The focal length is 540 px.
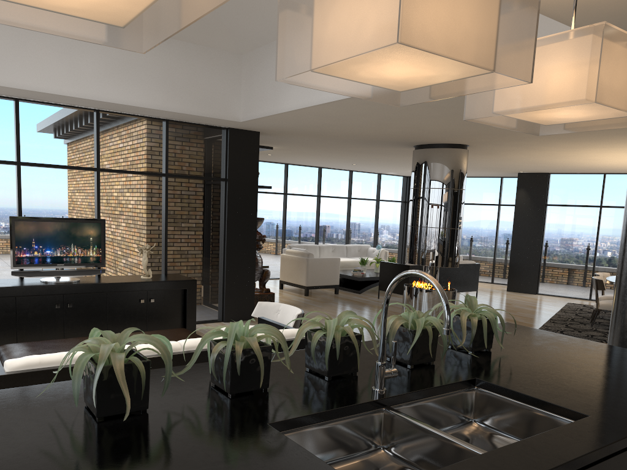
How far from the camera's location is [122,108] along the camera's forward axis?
21.3ft

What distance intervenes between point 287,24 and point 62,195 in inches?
222

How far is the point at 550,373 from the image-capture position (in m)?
2.05

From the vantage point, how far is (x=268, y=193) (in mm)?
12742

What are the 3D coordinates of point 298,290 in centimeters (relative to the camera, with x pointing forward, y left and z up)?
(1120, 31, -116)

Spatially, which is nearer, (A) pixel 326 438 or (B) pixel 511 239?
(A) pixel 326 438

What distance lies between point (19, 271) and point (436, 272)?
578cm

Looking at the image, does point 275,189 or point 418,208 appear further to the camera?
point 275,189

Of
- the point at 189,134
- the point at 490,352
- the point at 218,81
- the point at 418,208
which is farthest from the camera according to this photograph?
the point at 418,208

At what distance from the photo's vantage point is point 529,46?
5.24 ft

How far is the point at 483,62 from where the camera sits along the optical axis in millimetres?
1489

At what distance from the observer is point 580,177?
11.9 metres

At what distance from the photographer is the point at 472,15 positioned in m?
1.45

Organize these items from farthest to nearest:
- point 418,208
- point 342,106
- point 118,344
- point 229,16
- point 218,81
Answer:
1. point 418,208
2. point 218,81
3. point 229,16
4. point 342,106
5. point 118,344

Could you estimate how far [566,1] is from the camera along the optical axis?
9.24 feet

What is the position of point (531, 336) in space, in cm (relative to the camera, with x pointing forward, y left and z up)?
(270, -110, -51)

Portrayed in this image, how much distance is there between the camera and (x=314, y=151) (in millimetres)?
10145

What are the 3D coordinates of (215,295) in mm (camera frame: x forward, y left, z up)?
(7730, 1410, -873)

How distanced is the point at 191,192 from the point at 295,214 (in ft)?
19.4

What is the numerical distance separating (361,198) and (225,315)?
743 centimetres

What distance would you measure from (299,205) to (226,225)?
5697 mm

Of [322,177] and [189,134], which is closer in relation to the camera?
[189,134]

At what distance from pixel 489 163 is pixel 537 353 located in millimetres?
9076
